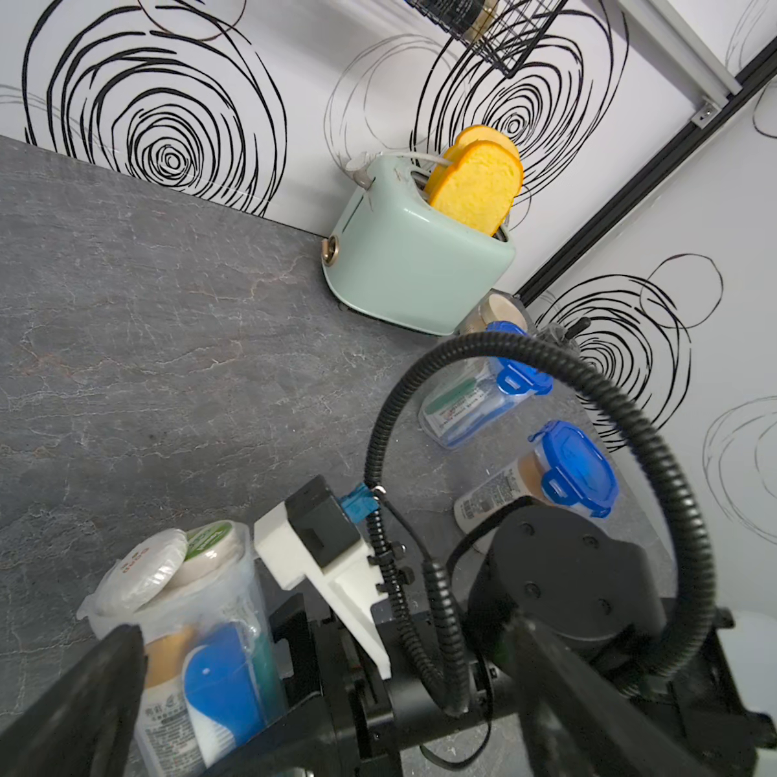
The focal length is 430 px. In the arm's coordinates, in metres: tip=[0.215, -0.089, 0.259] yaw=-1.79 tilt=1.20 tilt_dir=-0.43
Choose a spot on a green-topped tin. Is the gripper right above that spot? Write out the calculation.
Green-topped tin: pixel (212, 538)
Going straight down, the gripper lands at: (131, 721)
Error right in the image ≈ -0.001 m
Error up in the image ≈ 0.059 m
Image right, in the arm's axes = (cos(yaw), sin(yaw)) = (cos(-1.79), sin(-1.79)) = (-0.217, -0.976)
Image up, in the arm's axes = (-sin(yaw), cos(yaw)) = (0.976, -0.217)
Move = error right × image right + error up × image up = -0.001 × (-0.217, -0.976) + 0.059 × (0.976, -0.217) = (0.058, -0.012) m
Goal = tip + move = (0.215, -0.089) + (0.058, -0.012) = (0.273, -0.101) m
Distance to move = √(0.058² + (-0.012)²) = 0.059 m
Lined up (within 0.02 m)? 0.059 ≥ 0.02, so no
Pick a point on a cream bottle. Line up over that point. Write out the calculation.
Cream bottle: pixel (169, 713)
Going straight down, the gripper lands at: (131, 721)
Error right in the image ≈ -0.001 m
Error up in the image ≈ -0.004 m
Image right, in the arm's axes = (cos(yaw), sin(yaw)) = (cos(-1.79), sin(-1.79)) = (-0.217, -0.976)
Image up, in the arm's axes = (-sin(yaw), cos(yaw)) = (0.976, -0.217)
Move = error right × image right + error up × image up = -0.001 × (-0.217, -0.976) + (-0.004) × (0.976, -0.217) = (-0.004, 0.002) m
Goal = tip + move = (0.215, -0.089) + (-0.004, 0.002) = (0.211, -0.087) m
Distance to move = √((-0.004)² + 0.002²) = 0.004 m
Lined up to begin with (within 0.02 m)? 0.004 < 0.02, so yes
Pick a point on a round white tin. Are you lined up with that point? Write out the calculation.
Round white tin: pixel (144, 572)
Going straight down, the gripper lands at: (131, 721)
Error right in the image ≈ -0.028 m, ignoring height (the point only appears right of the landing spot because of the viewpoint)
Error up in the image ≈ 0.041 m
Image right, in the arm's axes = (cos(yaw), sin(yaw)) = (cos(-1.79), sin(-1.79)) = (-0.217, -0.976)
Image up, in the arm's axes = (-sin(yaw), cos(yaw)) = (0.976, -0.217)
Move = error right × image right + error up × image up = -0.028 × (-0.217, -0.976) + 0.041 × (0.976, -0.217) = (0.046, 0.018) m
Goal = tip + move = (0.215, -0.089) + (0.046, 0.018) = (0.261, -0.071) m
Distance to move = √(0.046² + 0.018²) = 0.049 m
Lined up (within 0.02 m)? 0.049 ≥ 0.02, so no
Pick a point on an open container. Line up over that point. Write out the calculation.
Open container: pixel (238, 592)
Going straight down, the gripper lands at: (131, 721)
Error right in the image ≈ 0.016 m
Error up in the image ≈ 0.039 m
Image right, in the arm's axes = (cos(yaw), sin(yaw)) = (cos(-1.79), sin(-1.79)) = (-0.217, -0.976)
Image up, in the arm's axes = (-sin(yaw), cos(yaw)) = (0.976, -0.217)
Move = error right × image right + error up × image up = 0.016 × (-0.217, -0.976) + 0.039 × (0.976, -0.217) = (0.035, -0.024) m
Goal = tip + move = (0.215, -0.089) + (0.035, -0.024) = (0.250, -0.113) m
Distance to move = √(0.035² + (-0.024)²) = 0.042 m
Lined up to begin with (within 0.02 m)? 0.042 ≥ 0.02, so no
